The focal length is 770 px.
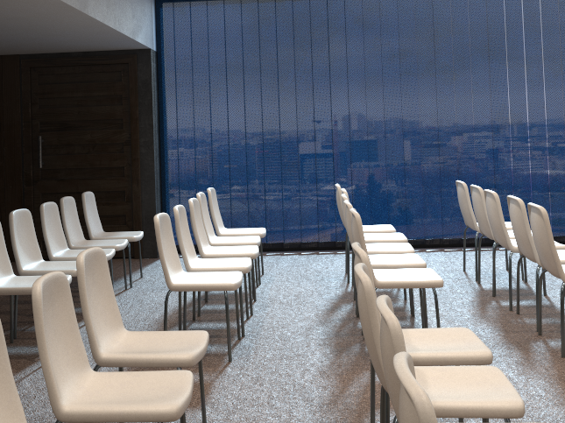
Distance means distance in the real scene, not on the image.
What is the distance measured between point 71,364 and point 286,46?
6.52m

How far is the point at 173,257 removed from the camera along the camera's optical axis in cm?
528

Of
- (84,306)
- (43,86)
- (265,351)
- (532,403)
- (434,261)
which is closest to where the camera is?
(84,306)

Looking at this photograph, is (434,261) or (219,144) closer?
(434,261)

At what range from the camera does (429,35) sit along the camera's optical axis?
891 cm

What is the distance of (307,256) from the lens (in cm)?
891

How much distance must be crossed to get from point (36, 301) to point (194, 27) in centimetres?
672

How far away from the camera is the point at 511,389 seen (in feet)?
9.44

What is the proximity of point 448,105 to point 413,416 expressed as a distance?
25.4 feet

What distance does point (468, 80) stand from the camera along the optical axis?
8.96 metres

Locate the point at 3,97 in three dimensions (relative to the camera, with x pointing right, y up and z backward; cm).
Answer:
(-333, 134, -891)

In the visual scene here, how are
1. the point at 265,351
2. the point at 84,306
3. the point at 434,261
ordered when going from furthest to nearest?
the point at 434,261 > the point at 265,351 > the point at 84,306

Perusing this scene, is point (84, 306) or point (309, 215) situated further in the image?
point (309, 215)

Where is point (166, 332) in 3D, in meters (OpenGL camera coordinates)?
(-0.55, -0.57, -3.74)

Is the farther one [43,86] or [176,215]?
[43,86]

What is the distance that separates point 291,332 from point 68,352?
271 centimetres

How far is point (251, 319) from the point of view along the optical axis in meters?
5.99

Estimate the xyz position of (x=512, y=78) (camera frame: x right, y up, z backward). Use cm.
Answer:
(266, 154, -890)

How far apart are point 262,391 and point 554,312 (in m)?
2.69

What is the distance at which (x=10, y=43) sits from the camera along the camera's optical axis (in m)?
7.85

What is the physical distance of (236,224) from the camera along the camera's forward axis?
920 centimetres

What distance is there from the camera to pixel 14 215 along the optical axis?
18.5ft

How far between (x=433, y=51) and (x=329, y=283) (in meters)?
3.30
